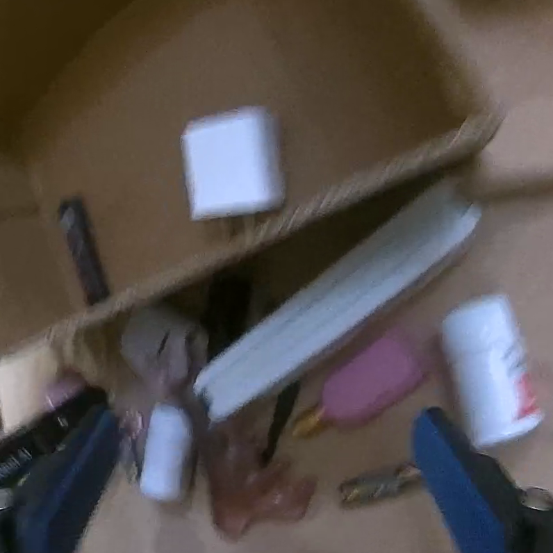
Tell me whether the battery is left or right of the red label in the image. left
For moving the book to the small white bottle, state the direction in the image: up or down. down
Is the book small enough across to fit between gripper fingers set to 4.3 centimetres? yes
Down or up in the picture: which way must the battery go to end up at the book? up
